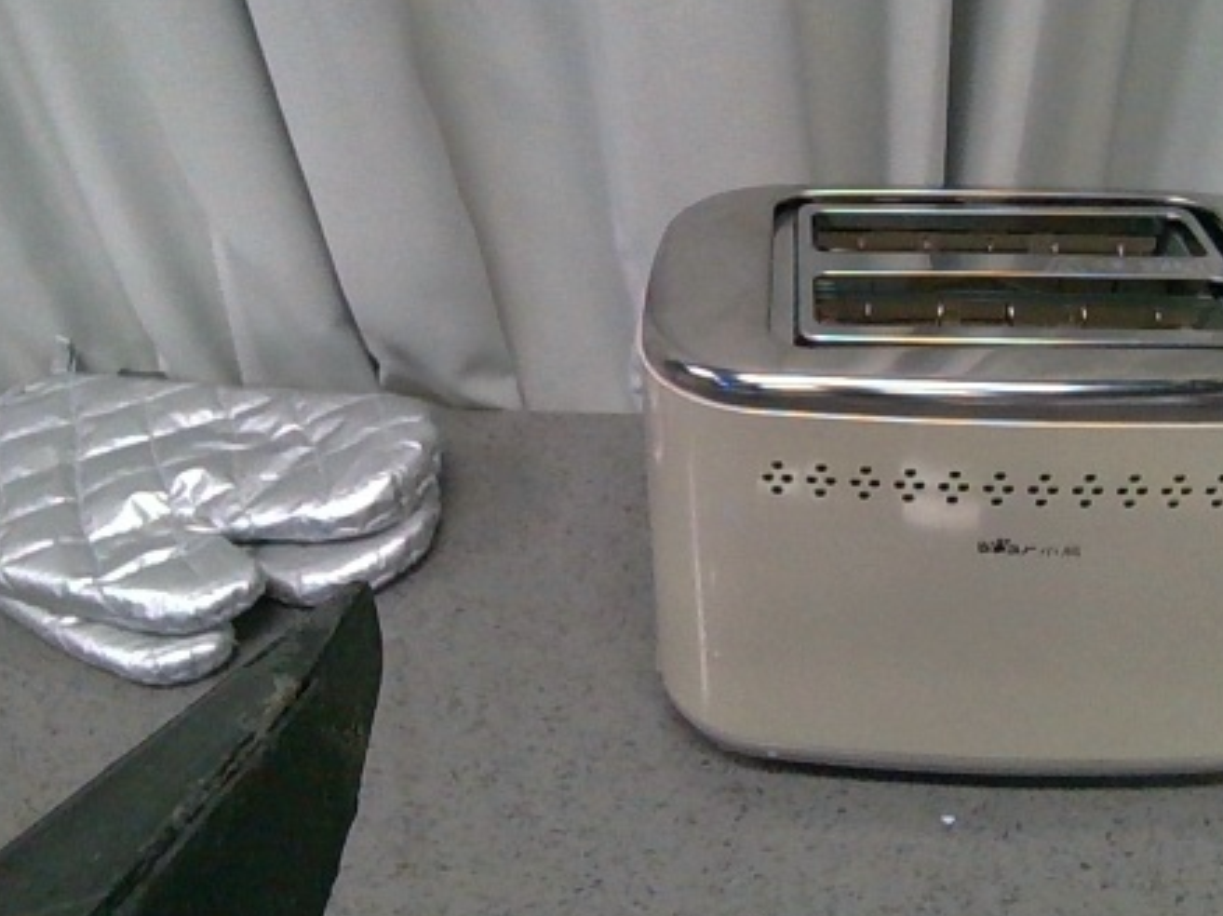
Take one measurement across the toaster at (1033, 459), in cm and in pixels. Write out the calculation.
True size ≈ 21.3 cm
Endpoints: (1029, 773), (1038, 195)
Size in pixels = √((1038 − 1029)² + (773 − 195)²) = 578 px
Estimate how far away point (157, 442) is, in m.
0.54
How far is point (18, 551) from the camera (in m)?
0.48
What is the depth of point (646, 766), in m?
0.42
